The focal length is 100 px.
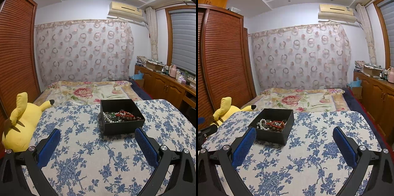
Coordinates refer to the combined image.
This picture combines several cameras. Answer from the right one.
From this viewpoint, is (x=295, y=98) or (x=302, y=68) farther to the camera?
(x=302, y=68)

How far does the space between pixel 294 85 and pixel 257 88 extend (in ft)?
3.202

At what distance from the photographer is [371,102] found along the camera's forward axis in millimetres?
1231

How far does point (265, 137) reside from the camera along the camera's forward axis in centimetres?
27.8

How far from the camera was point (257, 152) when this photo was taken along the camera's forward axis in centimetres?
24.3

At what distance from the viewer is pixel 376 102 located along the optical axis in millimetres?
1106

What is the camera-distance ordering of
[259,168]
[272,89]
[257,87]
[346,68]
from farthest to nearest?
[257,87] > [346,68] > [272,89] > [259,168]

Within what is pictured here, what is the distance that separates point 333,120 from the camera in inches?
14.09

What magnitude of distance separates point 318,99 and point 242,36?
57.86 inches

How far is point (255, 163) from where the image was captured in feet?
0.675

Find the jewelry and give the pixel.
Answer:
(272, 124)

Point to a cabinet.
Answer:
(387, 96)

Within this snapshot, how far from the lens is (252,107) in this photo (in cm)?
83.0

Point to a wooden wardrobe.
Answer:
(210, 66)

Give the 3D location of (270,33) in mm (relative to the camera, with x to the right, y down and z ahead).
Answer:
(-596, -1527, 1832)

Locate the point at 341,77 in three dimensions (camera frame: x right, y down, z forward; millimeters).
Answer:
(1056, -488, 1985)

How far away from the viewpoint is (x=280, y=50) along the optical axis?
1.986 m

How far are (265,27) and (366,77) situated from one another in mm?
2479

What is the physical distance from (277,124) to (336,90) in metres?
1.300

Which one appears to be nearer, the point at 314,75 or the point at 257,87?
the point at 314,75
